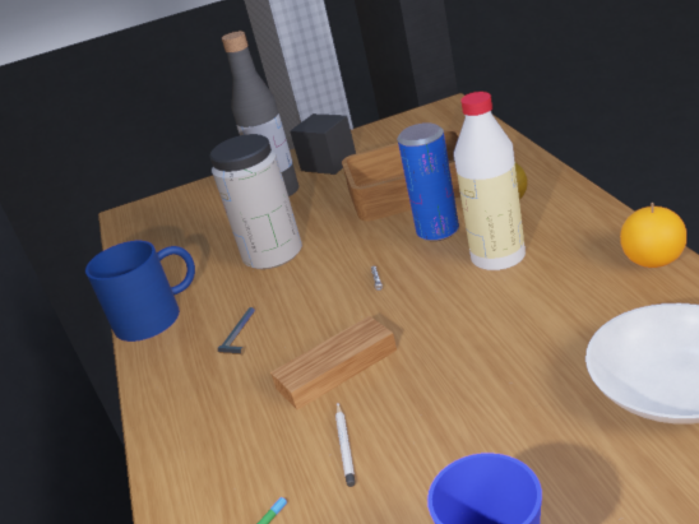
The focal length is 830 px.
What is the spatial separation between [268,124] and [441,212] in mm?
297

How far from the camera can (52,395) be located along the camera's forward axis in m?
1.129

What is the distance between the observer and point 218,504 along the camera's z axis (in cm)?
71.0

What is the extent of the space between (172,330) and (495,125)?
16.87 inches

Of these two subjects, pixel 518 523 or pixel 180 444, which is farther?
pixel 180 444

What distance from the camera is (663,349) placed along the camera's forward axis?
0.740 m

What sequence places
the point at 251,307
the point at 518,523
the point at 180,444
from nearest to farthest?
the point at 518,523
the point at 180,444
the point at 251,307

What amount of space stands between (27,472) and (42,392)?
19.9cm

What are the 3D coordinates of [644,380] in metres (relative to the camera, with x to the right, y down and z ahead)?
(0.258, 0.103, 0.716)

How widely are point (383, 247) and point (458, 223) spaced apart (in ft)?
0.314

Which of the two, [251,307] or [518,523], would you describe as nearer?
[518,523]

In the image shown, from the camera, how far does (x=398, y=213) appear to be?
1.071 meters

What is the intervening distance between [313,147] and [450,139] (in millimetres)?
201

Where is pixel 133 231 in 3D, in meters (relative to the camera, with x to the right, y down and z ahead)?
(-0.311, -0.044, 1.196)

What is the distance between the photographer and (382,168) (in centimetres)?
115.1

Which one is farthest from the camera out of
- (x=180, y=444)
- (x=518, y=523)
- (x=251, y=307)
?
(x=251, y=307)

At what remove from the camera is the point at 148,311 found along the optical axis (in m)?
0.938

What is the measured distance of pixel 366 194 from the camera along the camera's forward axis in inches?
41.38

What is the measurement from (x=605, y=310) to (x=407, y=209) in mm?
333

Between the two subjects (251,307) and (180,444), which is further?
(251,307)

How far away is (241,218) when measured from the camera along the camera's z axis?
0.983m

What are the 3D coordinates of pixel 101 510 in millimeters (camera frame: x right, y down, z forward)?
(-348, 349, 1163)

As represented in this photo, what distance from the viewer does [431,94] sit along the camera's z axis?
8.012 ft
